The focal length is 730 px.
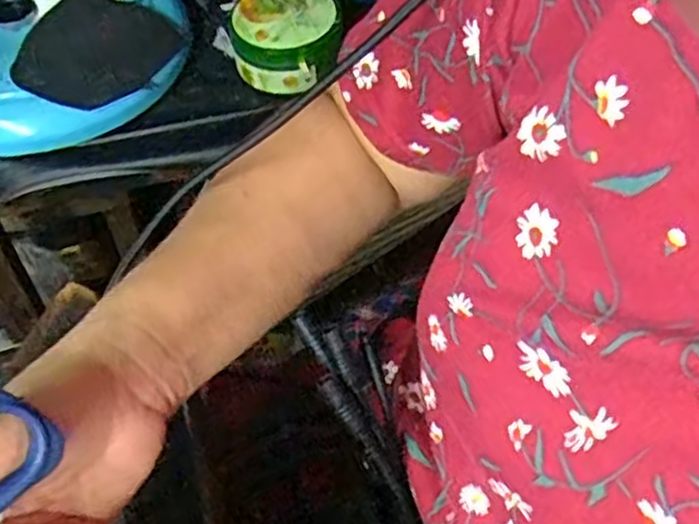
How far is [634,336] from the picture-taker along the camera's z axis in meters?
0.209

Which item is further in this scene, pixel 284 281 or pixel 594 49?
pixel 284 281

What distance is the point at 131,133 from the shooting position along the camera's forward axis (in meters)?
0.670

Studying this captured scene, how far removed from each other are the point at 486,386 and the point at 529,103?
0.107m

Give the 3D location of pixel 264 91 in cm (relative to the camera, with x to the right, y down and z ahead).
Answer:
(-8.0, -16.0, 68.0)

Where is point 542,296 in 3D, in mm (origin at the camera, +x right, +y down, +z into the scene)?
(65, 12, 251)

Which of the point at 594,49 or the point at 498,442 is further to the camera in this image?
the point at 498,442

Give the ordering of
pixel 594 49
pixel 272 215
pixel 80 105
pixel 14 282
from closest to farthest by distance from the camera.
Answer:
pixel 594 49 → pixel 272 215 → pixel 80 105 → pixel 14 282

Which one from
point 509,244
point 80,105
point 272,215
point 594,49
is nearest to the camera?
point 594,49

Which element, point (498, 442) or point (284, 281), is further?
point (284, 281)

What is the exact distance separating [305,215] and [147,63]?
0.415m

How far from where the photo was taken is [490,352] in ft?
0.913

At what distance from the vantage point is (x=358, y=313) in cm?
58.8

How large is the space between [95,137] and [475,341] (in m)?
0.485

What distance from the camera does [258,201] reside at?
0.352 meters

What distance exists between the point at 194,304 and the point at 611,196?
173 mm

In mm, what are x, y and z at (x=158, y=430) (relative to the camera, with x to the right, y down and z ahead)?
(-77, 68, 296)

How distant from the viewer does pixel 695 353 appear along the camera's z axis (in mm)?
193

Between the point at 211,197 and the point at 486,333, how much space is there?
152 mm

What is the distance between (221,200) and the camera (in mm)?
353

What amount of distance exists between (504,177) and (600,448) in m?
0.097

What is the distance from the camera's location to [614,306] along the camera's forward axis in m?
0.226

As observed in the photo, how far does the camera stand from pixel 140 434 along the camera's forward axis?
0.946 ft
